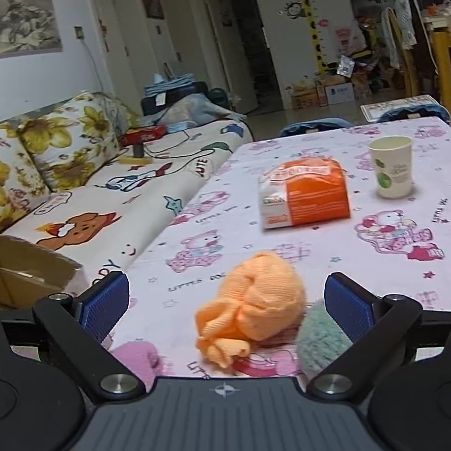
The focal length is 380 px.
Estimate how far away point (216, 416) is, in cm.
5.1
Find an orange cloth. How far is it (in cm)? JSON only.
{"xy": [228, 323], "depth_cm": 26.6}
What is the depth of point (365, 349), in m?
0.072
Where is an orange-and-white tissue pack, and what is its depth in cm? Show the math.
Position in the image: (307, 189)
Edge pixels: (259, 198), (345, 184)
Span in pixels = √((345 - 259)² + (198 - 184)²) = 87 px
True span ≈ 11.0 cm
Depth = focal length × true span / span in pixels = 380 × 11.0 / 87 = 48.0 cm
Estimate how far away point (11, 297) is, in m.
0.329
